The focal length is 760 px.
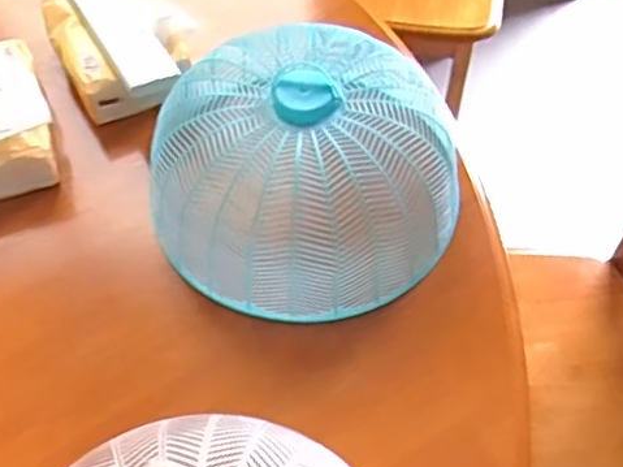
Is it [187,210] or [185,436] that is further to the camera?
[187,210]

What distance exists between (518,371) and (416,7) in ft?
2.534

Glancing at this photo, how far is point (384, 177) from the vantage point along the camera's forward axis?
503mm

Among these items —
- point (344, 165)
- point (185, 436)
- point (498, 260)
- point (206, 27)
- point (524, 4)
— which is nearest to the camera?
point (185, 436)

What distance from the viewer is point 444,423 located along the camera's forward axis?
0.516 meters

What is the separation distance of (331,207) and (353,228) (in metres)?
0.020

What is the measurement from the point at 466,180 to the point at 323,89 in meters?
0.157

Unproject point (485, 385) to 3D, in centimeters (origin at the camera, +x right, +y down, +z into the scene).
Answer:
(12.0, 10.5, 52.4)

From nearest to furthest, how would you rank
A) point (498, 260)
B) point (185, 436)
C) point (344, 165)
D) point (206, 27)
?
point (185, 436) < point (344, 165) < point (498, 260) < point (206, 27)

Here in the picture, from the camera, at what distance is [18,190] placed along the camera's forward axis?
60.6 cm

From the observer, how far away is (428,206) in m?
0.531

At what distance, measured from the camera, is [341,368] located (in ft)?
1.768

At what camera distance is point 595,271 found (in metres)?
0.898

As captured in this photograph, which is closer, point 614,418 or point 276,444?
point 276,444

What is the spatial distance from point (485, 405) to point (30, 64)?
1.469 ft

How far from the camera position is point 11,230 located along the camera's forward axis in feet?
2.006

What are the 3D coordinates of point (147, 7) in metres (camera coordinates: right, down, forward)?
(-0.143, -0.198, 0.672)

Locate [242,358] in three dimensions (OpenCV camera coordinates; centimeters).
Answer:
(-4.8, 8.8, 53.8)

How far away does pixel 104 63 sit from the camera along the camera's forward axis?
62.2 cm

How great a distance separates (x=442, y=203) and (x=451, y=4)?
0.692 m

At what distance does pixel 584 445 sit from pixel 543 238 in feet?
1.280

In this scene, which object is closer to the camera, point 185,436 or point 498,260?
point 185,436

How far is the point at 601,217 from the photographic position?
1040 mm
